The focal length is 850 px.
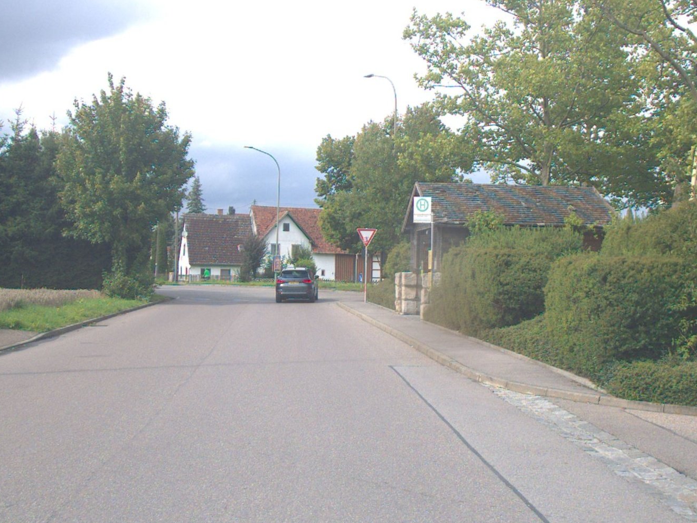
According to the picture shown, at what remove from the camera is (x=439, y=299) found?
850 inches

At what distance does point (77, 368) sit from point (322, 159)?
4204 cm

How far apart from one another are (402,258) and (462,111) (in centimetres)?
587

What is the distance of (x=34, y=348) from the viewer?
17.1 metres

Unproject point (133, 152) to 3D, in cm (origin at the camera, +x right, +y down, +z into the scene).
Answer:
(-944, -457, 3744)

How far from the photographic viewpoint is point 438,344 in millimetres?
16508

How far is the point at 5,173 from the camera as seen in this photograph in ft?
135

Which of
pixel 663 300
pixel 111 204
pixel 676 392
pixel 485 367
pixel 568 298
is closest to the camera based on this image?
pixel 676 392

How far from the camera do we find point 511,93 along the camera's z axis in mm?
31739

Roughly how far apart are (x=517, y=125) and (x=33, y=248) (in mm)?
23144

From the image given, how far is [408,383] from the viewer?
11.8 meters

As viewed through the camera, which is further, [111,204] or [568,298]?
[111,204]

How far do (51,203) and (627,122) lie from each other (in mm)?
26720

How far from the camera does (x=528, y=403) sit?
33.3ft

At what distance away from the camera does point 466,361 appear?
44.4ft

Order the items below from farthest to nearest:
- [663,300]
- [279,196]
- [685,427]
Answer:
[279,196], [663,300], [685,427]

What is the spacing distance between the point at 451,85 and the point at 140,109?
1436cm

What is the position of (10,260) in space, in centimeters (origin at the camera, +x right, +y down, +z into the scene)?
(-1608, -5, 4043)

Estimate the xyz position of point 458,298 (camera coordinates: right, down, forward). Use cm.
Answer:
(239, 78, 1856)

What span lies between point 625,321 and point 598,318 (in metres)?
0.39

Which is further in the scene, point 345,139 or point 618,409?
point 345,139

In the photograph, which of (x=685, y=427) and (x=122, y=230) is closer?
(x=685, y=427)

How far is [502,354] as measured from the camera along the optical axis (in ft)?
48.1
